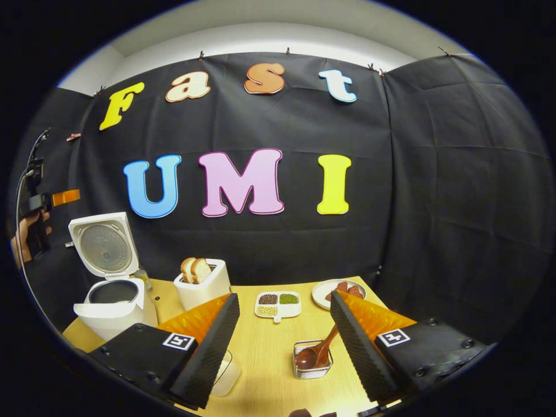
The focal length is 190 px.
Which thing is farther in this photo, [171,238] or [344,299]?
[171,238]

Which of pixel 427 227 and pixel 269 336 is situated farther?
pixel 427 227

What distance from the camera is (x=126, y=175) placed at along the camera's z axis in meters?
0.681

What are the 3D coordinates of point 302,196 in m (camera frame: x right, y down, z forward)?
(0.106, -0.061, 0.794)

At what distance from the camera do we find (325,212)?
0.813m

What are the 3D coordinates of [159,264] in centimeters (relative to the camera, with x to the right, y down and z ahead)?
(-60.3, 32.0, 75.7)

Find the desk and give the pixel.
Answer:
(264, 353)

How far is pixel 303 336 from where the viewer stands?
1.309 feet

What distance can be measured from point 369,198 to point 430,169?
36.5 centimetres

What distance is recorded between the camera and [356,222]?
33.11 inches

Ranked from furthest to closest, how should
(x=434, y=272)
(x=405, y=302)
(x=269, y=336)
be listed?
(x=405, y=302), (x=434, y=272), (x=269, y=336)

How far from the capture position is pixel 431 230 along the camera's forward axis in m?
0.630

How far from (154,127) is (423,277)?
1567 millimetres

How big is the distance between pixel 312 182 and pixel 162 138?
2.467 ft

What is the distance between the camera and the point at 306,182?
789 millimetres

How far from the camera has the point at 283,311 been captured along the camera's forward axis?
0.518 meters

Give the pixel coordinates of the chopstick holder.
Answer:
(311, 373)

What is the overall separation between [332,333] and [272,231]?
56.0 centimetres

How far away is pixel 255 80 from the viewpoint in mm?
703
